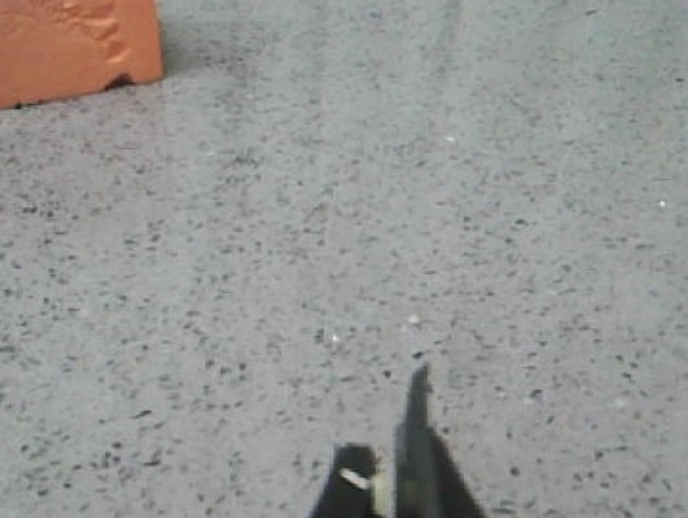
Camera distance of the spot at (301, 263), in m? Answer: roughly 0.246 m
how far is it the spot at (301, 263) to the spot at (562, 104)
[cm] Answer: roughly 13.2 cm
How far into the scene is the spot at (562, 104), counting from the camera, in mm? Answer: roughly 328 mm
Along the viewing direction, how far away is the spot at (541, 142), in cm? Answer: roughly 30.3 cm
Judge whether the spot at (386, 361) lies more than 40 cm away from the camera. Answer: no
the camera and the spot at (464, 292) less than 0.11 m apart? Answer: no
